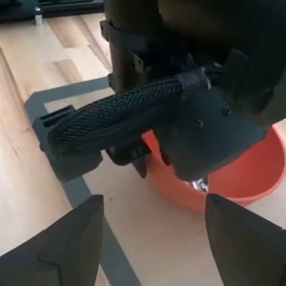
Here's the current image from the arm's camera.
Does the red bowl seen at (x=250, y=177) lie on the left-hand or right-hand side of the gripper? right
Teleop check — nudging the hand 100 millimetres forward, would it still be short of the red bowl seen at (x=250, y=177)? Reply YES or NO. YES
